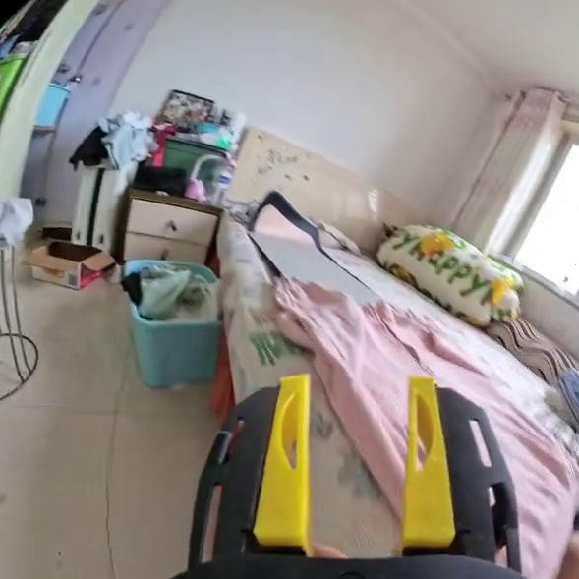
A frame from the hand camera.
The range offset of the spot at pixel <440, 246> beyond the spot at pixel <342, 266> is 31 centimetres.
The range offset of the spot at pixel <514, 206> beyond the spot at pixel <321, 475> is 159 centimetres.
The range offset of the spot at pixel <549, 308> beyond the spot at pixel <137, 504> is 92 centimetres.
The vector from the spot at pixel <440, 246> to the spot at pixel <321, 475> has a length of 191 centimetres.
